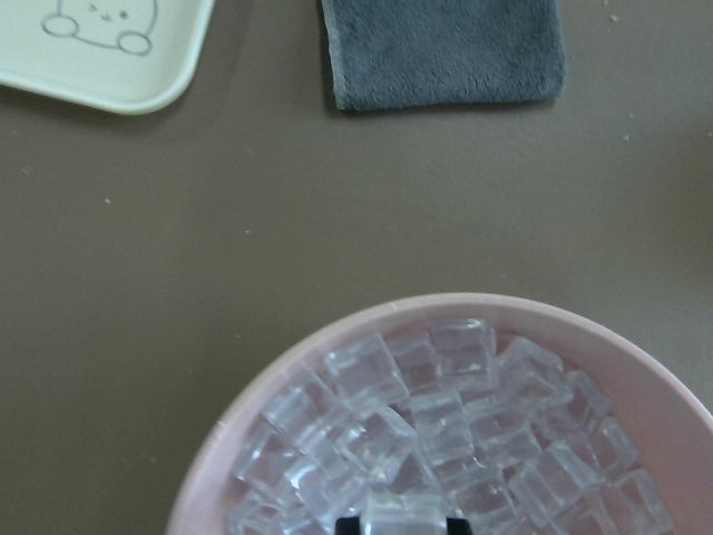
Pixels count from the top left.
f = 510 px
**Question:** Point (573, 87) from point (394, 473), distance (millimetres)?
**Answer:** 221 millimetres

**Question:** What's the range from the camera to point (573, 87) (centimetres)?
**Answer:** 28.2 centimetres

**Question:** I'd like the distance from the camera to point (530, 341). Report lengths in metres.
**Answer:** 0.199 metres

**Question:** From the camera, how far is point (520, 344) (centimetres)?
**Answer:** 20.1 centimetres

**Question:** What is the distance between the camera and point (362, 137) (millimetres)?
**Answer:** 277 millimetres

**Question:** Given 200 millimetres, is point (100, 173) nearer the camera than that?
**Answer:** No

